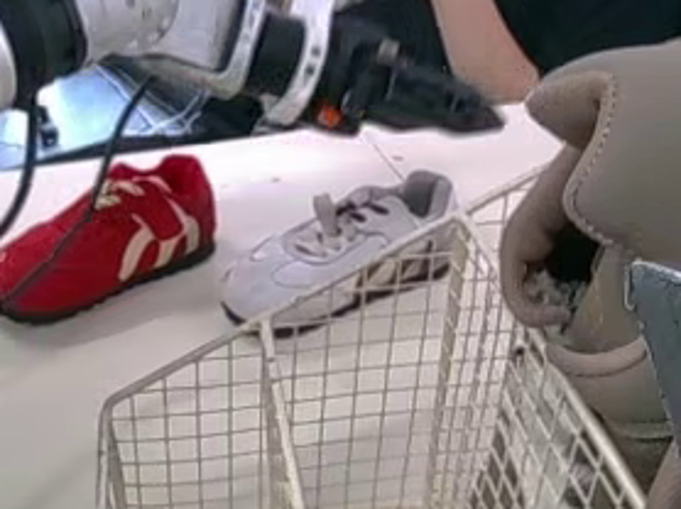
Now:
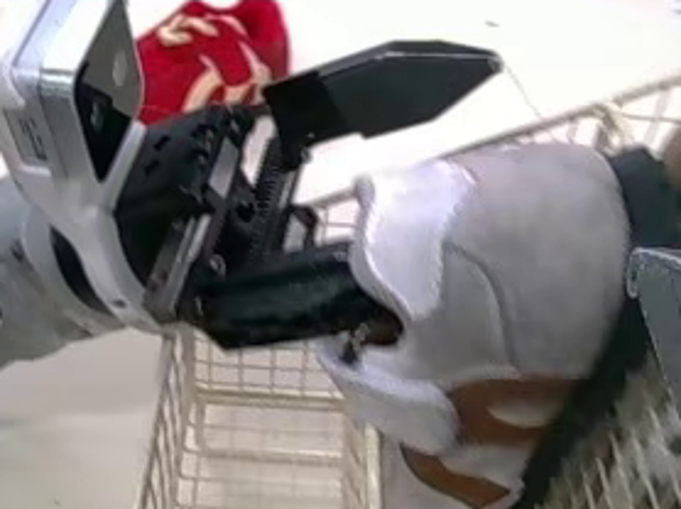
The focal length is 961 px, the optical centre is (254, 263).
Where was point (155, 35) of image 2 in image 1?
[87, 201]
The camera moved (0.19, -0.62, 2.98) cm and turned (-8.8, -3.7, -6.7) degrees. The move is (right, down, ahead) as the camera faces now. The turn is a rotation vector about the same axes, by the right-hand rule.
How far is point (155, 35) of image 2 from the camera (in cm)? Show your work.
Match in image 1: (87, 201)
Lens distortion: small
Without the rotation = (87, 201) rotated by (8.8, 3.7, 6.7) degrees = (164, 36)
Disparity in x = 164 - 155 = 9 px, too small to triangulate
Depth ~ 58.6 cm
